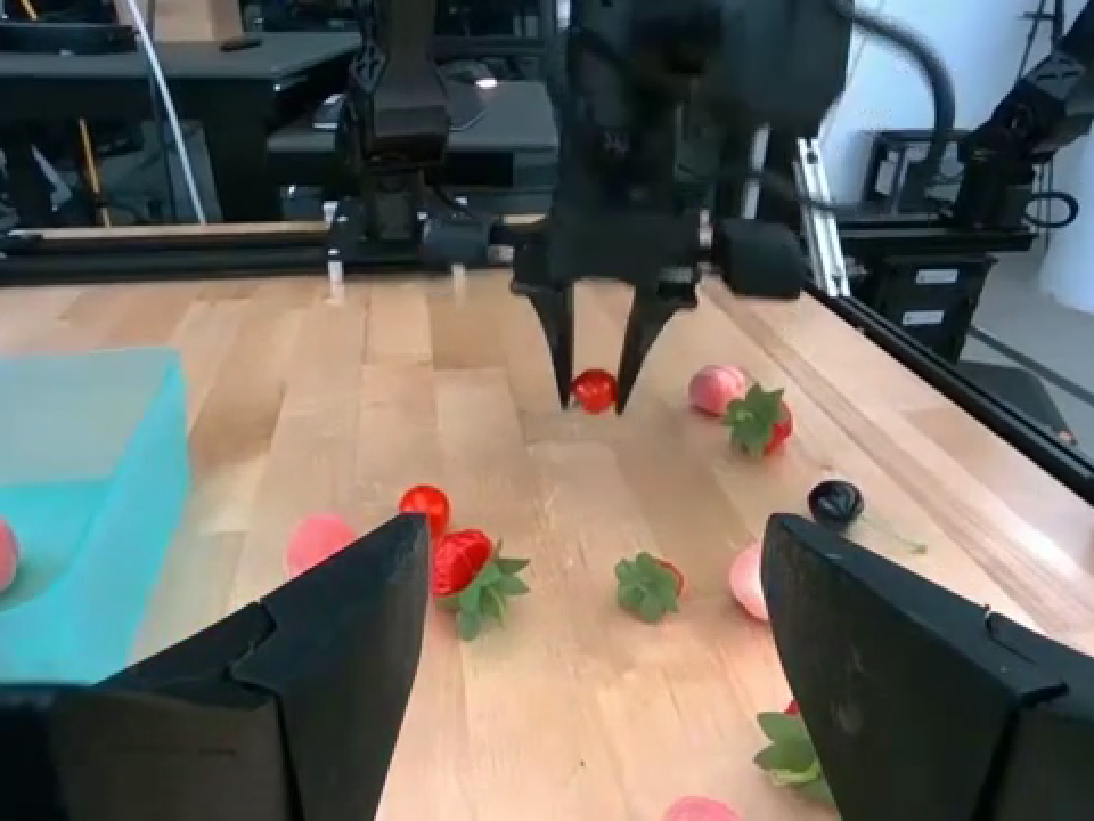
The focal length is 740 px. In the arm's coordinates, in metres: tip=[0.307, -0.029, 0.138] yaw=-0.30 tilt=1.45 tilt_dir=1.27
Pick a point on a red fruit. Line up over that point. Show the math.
Red fruit: at (596, 386)
Going straight down, the gripper lands: below the image
Gap right in the image ≈ 0.024 m
Gap up in the image ≈ 0.271 m
Image right, in the arm's axes = (cos(yaw), sin(yaw)) = (cos(-0.30), sin(-0.30)) = (0.955, -0.296)
Image up, in the arm's axes = (-sin(yaw), cos(yaw)) = (0.296, 0.955)
Move = gap right × image right + gap up × image up = 0.024 × (0.955, -0.296) + 0.271 × (0.296, 0.955) = (0.103, 0.252) m
Goal = tip + move = (0.307, -0.029) + (0.103, 0.252) = (0.410, 0.223) m
Length of the move = √(0.103² + 0.252²) = 0.272 m
Lined up to begin with (within 0.02 m)? 0.272 ≥ 0.02, so no
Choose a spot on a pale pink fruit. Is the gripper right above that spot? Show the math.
Pale pink fruit: at (721, 384)
Going straight down, the gripper lands: below the image
Gap right in the image ≈ 0.102 m
Gap up in the image ≈ 0.312 m
Image right, in the arm's axes = (cos(yaw), sin(yaw)) = (cos(-0.30), sin(-0.30)) = (0.955, -0.296)
Image up, in the arm's axes = (-sin(yaw), cos(yaw)) = (0.296, 0.955)
Move = gap right × image right + gap up × image up = 0.102 × (0.955, -0.296) + 0.312 × (0.296, 0.955) = (0.190, 0.268) m
Goal = tip + move = (0.307, -0.029) + (0.190, 0.268) = (0.497, 0.239) m
Length of the move = √(0.190² + 0.268²) = 0.329 m
Lined up (within 0.02 m)? 0.329 ≥ 0.02, so no
